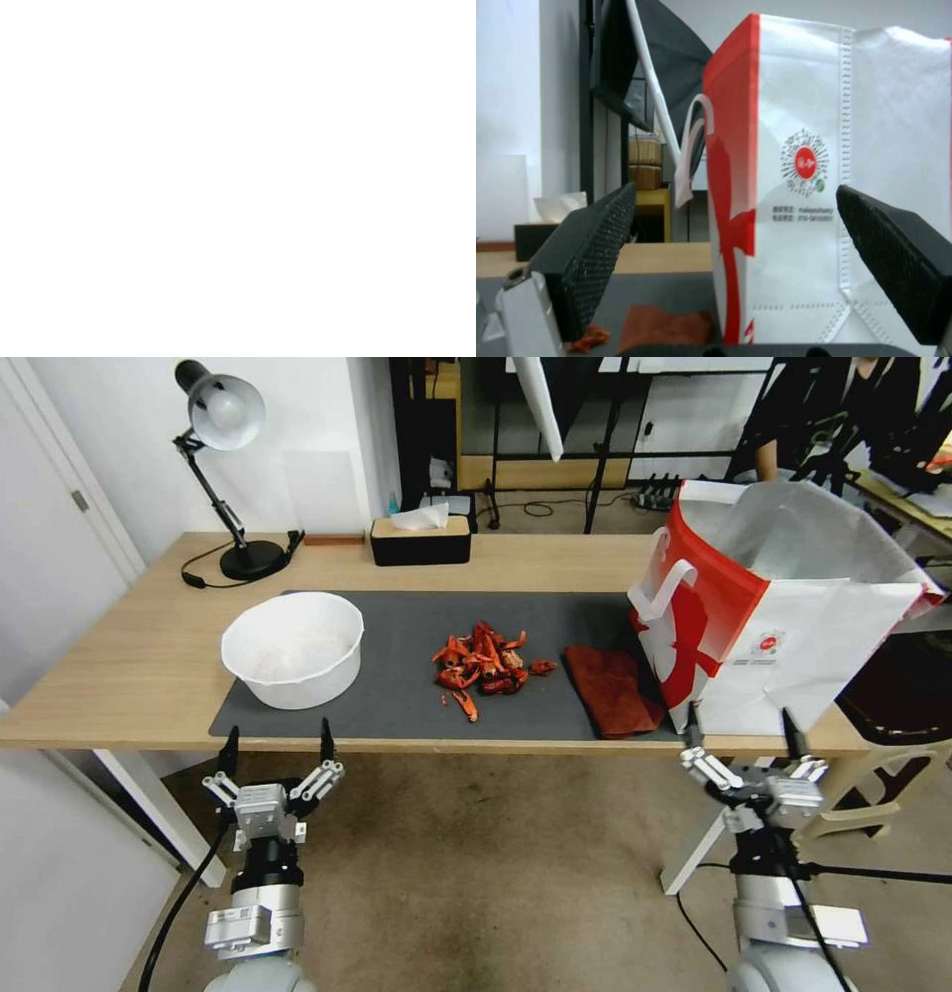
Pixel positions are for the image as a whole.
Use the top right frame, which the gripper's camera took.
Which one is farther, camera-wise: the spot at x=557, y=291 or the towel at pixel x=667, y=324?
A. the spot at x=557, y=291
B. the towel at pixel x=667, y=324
B.

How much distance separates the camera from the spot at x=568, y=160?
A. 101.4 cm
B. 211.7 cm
A.

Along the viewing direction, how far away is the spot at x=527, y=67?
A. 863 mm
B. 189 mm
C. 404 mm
A.

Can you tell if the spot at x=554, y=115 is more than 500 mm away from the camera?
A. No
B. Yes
B.

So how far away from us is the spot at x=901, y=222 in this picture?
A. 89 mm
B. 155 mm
A.

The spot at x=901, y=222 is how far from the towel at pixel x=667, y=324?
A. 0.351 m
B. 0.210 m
A.

